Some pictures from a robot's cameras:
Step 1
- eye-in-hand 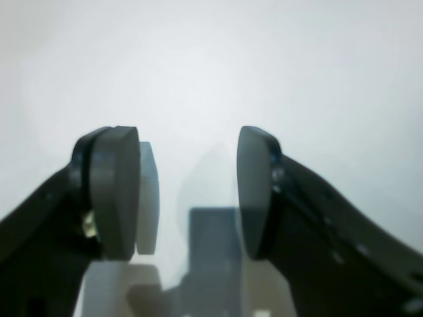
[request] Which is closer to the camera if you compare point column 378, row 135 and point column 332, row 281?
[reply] point column 332, row 281
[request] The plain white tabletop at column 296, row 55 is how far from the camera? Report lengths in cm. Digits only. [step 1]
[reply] 14.5
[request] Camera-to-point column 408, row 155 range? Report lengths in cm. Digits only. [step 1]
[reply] 14.2
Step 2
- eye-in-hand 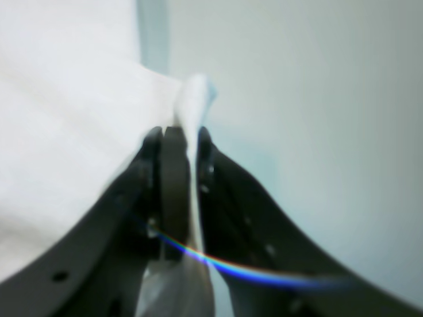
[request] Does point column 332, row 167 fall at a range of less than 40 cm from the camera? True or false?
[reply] True.
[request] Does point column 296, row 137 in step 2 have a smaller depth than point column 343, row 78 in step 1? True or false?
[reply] False.
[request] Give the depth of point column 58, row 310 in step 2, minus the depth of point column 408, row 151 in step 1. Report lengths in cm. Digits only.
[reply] -9.5
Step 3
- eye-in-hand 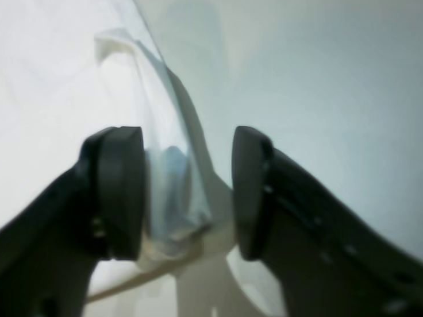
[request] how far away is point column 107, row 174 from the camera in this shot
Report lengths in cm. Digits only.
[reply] 8.3
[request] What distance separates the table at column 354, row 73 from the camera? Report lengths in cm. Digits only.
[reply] 12.4
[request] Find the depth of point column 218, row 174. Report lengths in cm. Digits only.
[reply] 14.4
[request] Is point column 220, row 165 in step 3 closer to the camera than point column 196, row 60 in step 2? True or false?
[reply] True.
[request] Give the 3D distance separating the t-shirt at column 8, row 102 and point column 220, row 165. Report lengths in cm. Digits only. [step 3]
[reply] 18.6
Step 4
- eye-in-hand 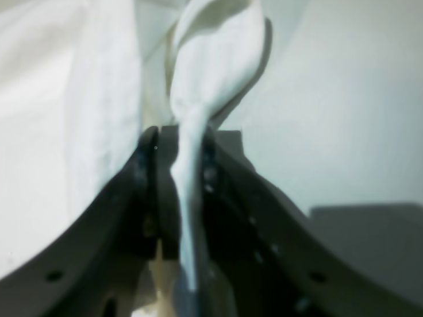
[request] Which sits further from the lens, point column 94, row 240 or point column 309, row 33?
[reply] point column 309, row 33
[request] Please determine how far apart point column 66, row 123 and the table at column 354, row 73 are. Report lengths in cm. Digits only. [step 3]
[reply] 16.5
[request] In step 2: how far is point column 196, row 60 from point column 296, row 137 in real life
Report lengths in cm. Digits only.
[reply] 8.6
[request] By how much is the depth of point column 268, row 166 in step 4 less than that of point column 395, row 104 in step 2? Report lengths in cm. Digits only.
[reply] 14.3
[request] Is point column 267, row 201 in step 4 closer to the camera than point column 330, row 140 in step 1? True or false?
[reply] True.
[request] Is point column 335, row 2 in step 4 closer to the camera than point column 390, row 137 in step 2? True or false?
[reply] True.
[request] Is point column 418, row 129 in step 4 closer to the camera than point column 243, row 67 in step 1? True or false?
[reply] True.
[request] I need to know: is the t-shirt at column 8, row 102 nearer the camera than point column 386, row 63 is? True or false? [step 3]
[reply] False.
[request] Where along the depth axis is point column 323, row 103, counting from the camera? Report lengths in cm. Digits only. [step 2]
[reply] 23.7
